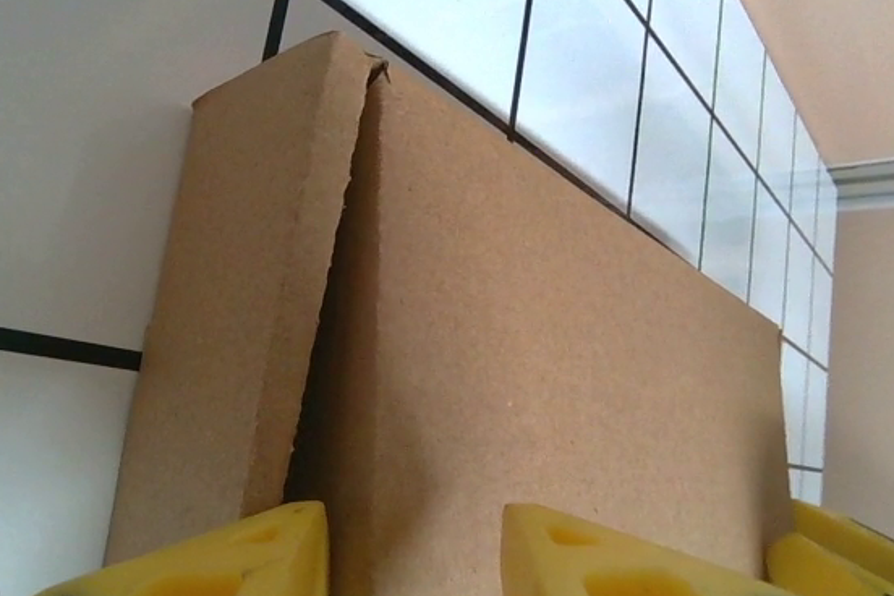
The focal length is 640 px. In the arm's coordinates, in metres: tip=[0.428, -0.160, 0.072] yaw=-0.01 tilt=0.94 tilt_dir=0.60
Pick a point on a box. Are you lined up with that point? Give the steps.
Box: at (551, 361)
Where the gripper would land if it went straight down: (385, 525)
Error right in the picture ≈ 0.056 m
Error up in the picture ≈ 0.022 m
Picture right, in the arm's axes = (cos(yaw), sin(yaw)) = (cos(-0.01), sin(-0.01)) = (1.000, -0.010)
Picture up, in the arm's axes = (-sin(yaw), cos(yaw)) = (0.010, 1.000)
Move = error right · picture right + error up · picture up = 0.056 · (1.000, -0.010) + 0.022 · (0.010, 1.000) = (0.056, 0.021) m
New position = tip + move = (0.428, -0.160) + (0.056, 0.021) = (0.484, -0.139) m
Length of the move = √(0.056² + 0.021²) = 0.060 m
Lined up (within 0.02 m)? 0.060 ≥ 0.02, so no
